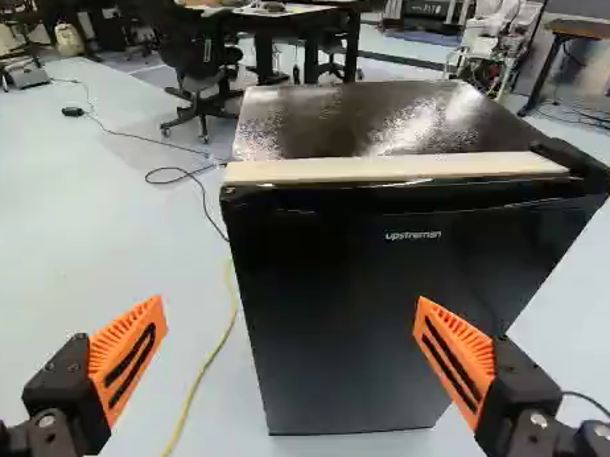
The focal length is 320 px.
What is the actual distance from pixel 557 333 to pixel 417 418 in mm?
718

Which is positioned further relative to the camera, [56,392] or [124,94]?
[124,94]

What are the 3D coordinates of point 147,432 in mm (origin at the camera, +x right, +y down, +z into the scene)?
(-448, 581, 850)

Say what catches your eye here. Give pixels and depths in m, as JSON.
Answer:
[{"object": "pale strip", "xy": [396, 167], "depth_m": 0.405}, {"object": "black office chair", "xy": [186, 33], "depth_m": 1.842}, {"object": "black fridge", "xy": [357, 318], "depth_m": 0.517}]

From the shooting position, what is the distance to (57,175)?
6.460 ft

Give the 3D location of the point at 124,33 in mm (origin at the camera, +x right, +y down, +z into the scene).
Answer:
(-2712, -2923, 4664)

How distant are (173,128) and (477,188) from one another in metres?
2.592

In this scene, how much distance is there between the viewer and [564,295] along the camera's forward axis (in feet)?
4.287

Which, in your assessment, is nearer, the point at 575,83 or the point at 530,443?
the point at 530,443

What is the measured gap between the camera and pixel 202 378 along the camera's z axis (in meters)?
0.974

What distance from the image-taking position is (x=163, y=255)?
1398 mm

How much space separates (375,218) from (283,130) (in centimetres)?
21.7

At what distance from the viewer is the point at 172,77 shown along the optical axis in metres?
3.697

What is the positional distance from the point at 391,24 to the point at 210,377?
19.655 feet

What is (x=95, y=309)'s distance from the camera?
117.0 cm

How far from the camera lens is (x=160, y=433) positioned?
2.784 ft

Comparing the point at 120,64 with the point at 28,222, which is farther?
the point at 120,64

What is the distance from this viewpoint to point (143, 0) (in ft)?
5.593
